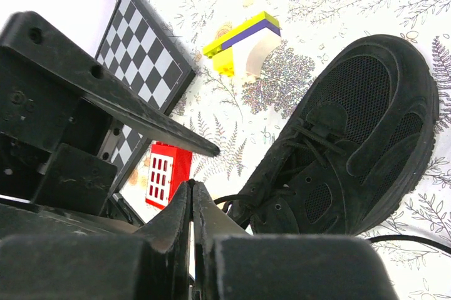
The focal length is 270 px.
Is the tool tip left of the all-black low-top sneaker at <341, 165>? Answer yes or no. Answer: Yes
Could you estimate how far the black-and-white checkerboard at <141, 56> is from the fingertips of the gripper? [millimetres] A rough figure will do. Answer: Distance is 405 millimetres.
remaining fingertip advance to the all-black low-top sneaker at <341, 165>? [millimetres] A rough figure will do. Answer: About 36 millimetres along the axis.
